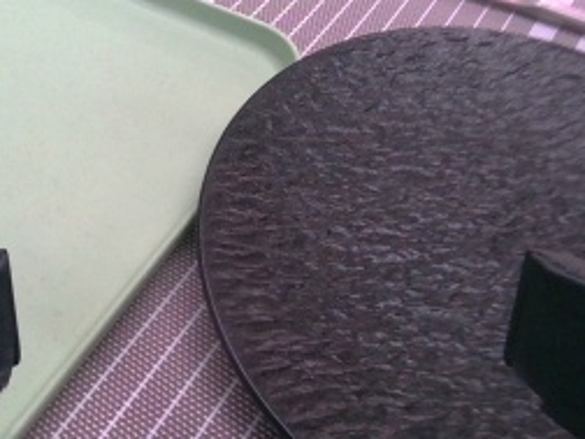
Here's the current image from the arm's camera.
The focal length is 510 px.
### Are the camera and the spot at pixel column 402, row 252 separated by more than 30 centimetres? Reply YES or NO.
NO

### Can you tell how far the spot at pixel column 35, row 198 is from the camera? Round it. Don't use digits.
Twenty centimetres

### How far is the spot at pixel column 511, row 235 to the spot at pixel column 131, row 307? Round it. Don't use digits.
Fourteen centimetres

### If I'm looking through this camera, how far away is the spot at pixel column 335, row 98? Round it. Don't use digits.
Twenty-two centimetres

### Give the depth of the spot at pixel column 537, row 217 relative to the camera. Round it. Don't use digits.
Twenty-one centimetres

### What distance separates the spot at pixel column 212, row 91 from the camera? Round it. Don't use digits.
Twenty-four centimetres

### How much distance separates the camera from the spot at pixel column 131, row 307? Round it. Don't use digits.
Eighteen centimetres

